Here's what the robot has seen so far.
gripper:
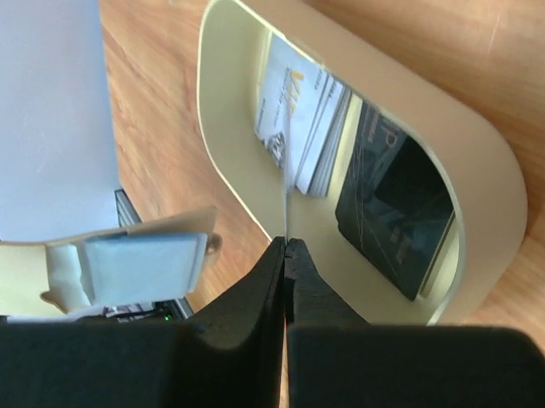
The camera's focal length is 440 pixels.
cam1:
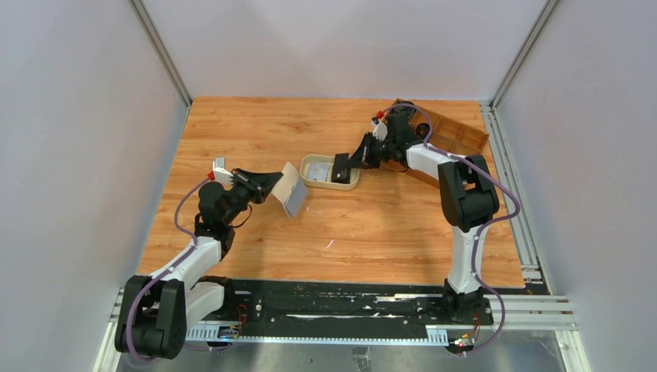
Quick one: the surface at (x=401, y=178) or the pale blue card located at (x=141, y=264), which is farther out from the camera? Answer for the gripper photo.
pale blue card located at (x=141, y=264)
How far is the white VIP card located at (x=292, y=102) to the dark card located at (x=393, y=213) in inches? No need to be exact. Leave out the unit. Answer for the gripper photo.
3
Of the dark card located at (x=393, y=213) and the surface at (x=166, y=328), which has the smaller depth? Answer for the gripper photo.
surface at (x=166, y=328)
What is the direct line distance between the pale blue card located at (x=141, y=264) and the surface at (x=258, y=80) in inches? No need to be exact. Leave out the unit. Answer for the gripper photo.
5
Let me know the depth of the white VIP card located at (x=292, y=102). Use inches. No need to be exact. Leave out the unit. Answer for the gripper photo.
9
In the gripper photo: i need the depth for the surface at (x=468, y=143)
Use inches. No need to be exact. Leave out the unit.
5
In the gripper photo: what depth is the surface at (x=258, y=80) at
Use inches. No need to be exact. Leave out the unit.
10
